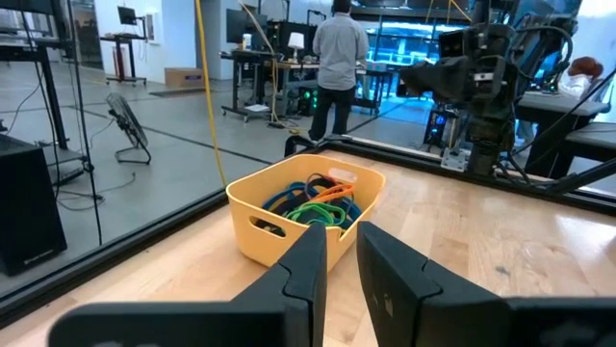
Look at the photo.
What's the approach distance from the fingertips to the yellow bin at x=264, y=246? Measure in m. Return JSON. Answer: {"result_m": 0.188}
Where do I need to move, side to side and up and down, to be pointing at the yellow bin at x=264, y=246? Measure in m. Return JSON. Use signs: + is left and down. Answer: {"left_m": 0.060, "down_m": 0.125}
